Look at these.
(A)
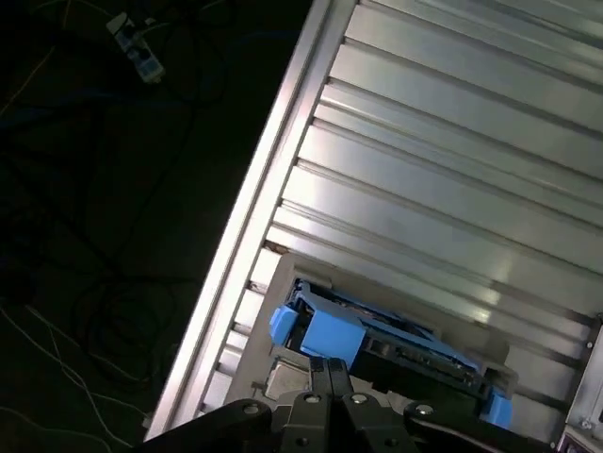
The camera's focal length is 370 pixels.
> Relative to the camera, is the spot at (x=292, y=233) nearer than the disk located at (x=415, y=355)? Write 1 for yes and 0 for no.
0
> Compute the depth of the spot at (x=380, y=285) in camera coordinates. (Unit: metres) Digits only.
0.335
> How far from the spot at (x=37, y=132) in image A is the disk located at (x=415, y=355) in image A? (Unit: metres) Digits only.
1.365
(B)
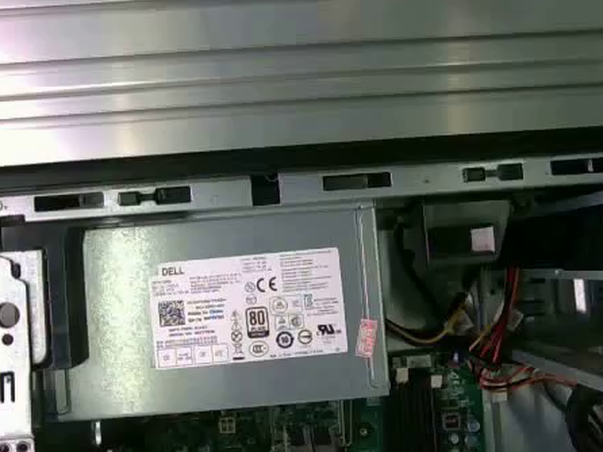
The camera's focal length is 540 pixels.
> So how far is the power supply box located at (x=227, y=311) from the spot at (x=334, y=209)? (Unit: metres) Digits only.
0.060
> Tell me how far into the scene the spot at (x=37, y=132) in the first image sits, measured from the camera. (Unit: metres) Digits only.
1.154
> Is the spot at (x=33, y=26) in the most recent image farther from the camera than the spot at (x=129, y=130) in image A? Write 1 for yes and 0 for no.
0
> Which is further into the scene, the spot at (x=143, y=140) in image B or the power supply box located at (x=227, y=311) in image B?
spot at (x=143, y=140) in image B
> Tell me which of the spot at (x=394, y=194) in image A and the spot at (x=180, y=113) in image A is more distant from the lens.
spot at (x=180, y=113) in image A
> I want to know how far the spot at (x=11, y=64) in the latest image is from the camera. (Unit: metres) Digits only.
0.369
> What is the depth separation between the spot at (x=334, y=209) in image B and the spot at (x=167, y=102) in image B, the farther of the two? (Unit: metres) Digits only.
0.158
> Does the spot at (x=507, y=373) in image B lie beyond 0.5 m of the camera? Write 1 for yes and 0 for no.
0
